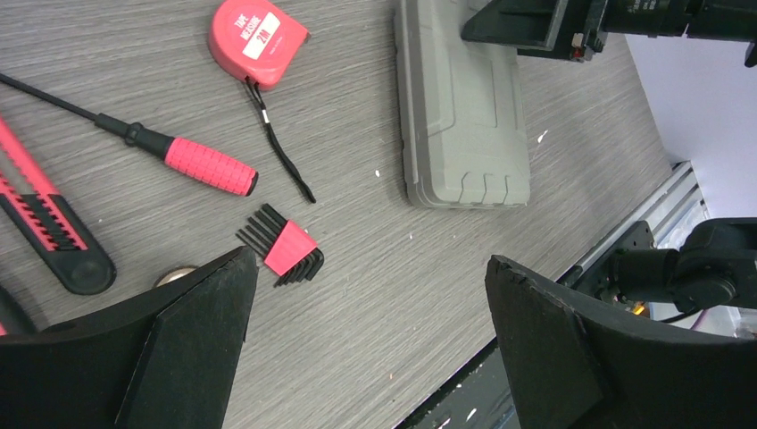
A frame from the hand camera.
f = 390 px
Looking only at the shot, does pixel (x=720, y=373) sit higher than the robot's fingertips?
no

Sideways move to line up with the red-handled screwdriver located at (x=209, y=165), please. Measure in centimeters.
left by 10.3 cm

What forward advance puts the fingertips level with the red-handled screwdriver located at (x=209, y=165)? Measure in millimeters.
98 mm

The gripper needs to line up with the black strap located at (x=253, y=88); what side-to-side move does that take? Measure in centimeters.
left by 8.7 cm

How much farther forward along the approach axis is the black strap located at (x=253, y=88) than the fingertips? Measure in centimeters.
16.8 cm

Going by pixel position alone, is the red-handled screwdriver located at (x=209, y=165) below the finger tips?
no

